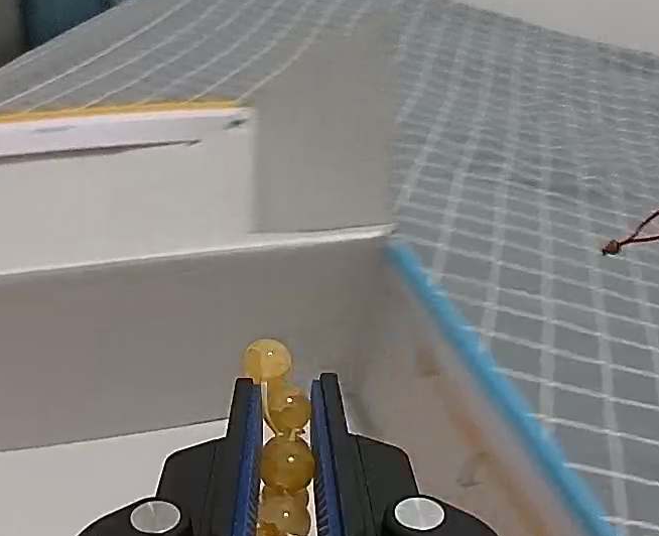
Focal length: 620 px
The open white box at (87,338) is how far from the camera?
=> 27.6cm
Depth-wise, the spot at (378,190) or the spot at (32,105): which comes first?
=> the spot at (378,190)
I want to know how far the spot at (32,105) is from the open white box at (87,338).
=> 53.5cm
closer to camera: the spot at (412,183) or the spot at (90,239)?
=> the spot at (90,239)
